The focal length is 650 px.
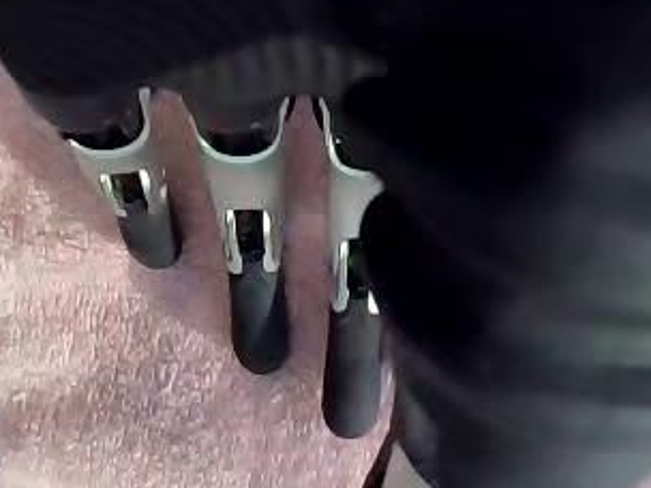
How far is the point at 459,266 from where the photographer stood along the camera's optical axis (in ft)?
0.222

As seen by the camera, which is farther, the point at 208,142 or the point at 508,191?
the point at 208,142

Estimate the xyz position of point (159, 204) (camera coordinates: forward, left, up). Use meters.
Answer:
(0.157, 0.039, 0.009)

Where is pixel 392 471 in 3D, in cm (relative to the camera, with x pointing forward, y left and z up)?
(9.2, -1.0, -3.4)

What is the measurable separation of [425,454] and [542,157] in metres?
0.044

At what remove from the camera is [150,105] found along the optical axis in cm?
14.8

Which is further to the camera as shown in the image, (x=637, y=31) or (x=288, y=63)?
(x=288, y=63)

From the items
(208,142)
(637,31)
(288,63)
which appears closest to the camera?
(637,31)

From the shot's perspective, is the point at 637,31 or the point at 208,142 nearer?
the point at 637,31

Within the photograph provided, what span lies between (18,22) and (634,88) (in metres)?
0.069

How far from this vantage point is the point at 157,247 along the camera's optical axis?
0.167 metres

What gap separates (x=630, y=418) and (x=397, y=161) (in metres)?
0.037

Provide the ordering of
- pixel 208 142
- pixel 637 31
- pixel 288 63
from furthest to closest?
pixel 208 142 > pixel 288 63 > pixel 637 31

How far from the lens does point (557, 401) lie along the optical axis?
2.68 inches

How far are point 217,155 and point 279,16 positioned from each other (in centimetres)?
7.4

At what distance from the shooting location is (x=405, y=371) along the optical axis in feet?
0.266

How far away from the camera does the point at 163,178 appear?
16.8 cm

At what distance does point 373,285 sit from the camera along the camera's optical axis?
8.3 centimetres

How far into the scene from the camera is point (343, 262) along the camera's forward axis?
0.151 meters

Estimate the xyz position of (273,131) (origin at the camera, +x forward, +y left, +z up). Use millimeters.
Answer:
(138, 11, 22)

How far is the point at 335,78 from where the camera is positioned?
0.077 metres

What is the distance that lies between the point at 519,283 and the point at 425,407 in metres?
0.024
